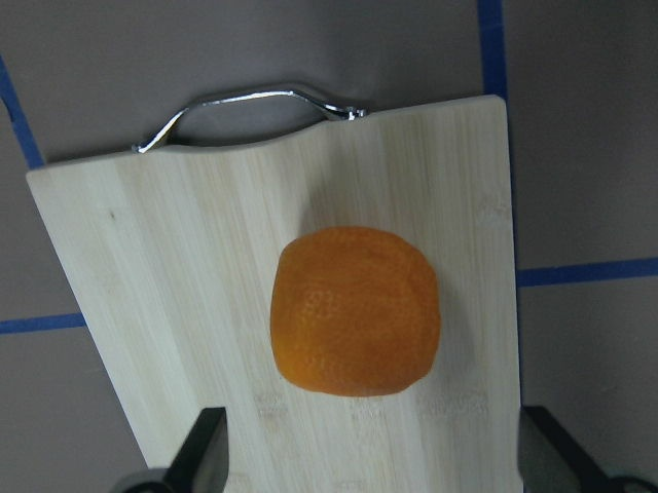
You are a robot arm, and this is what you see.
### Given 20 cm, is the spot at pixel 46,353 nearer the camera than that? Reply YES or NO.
NO

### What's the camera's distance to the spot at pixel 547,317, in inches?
Somewhere near 9.8 in.

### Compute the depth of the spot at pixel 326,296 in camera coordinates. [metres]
Looks like 0.176 m.

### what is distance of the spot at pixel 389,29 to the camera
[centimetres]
Looks like 20.6 cm.

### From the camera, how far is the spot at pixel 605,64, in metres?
Estimated at 0.199 m.

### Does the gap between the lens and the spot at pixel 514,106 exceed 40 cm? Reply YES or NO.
NO

